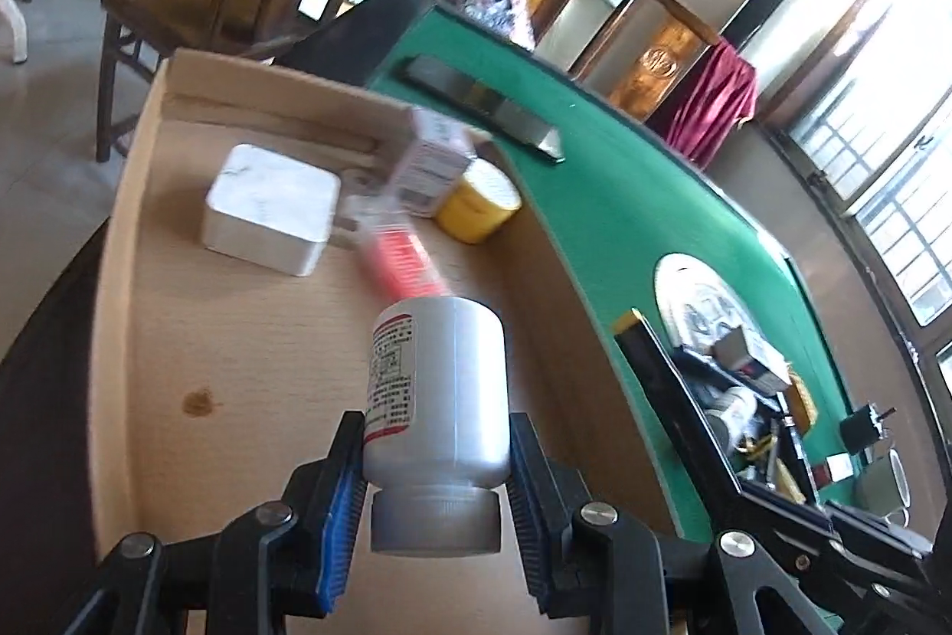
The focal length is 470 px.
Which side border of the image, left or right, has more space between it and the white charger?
right
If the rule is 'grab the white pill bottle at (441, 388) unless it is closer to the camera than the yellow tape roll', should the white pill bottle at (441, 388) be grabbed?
no
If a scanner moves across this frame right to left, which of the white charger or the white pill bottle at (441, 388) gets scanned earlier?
the white pill bottle
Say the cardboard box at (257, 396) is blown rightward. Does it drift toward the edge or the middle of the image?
the middle
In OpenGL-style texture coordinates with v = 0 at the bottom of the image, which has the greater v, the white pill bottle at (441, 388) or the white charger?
the white charger
